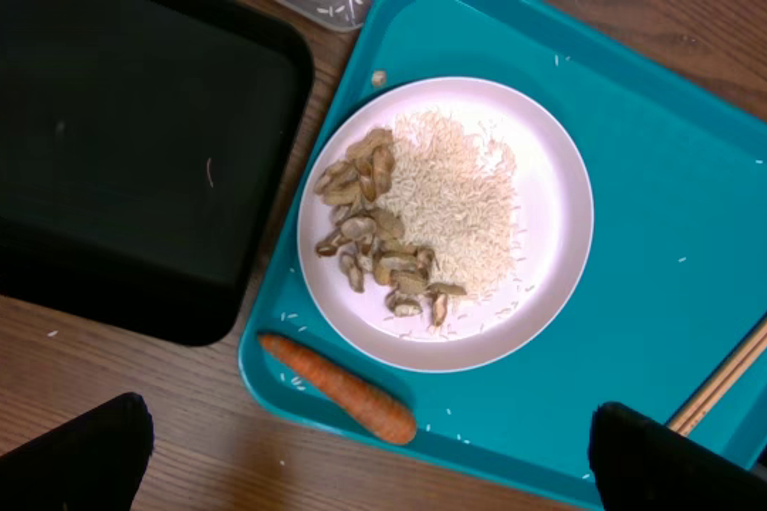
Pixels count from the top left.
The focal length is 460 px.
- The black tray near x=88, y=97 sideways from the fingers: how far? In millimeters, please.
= left 162
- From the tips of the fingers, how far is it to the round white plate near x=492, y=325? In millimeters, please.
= 243
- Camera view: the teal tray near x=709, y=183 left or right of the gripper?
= right
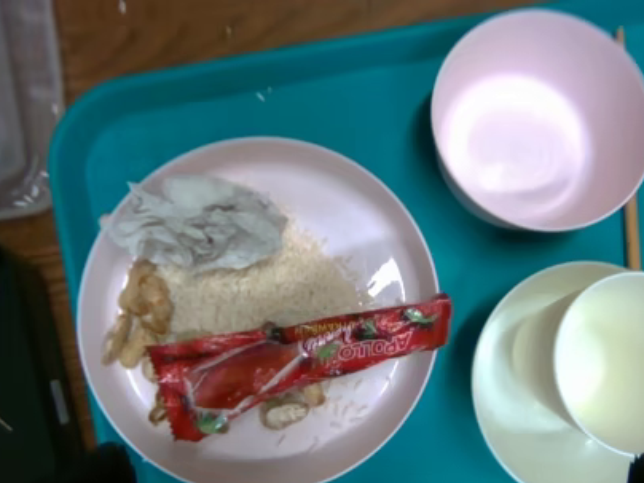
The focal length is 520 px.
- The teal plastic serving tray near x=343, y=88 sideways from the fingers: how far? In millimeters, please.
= left 23
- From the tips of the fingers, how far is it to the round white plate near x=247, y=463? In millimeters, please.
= 202
